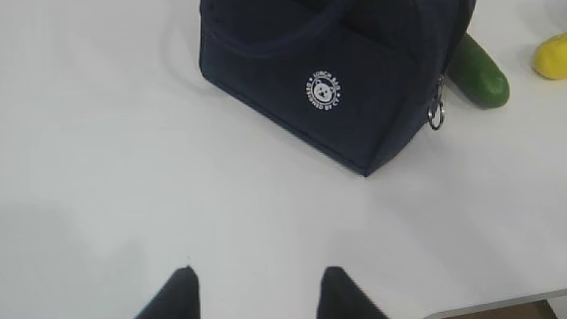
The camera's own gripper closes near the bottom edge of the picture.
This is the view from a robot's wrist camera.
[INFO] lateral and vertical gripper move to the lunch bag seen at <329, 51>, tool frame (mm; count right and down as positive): +58, -28
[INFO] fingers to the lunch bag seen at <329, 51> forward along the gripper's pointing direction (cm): 29.3
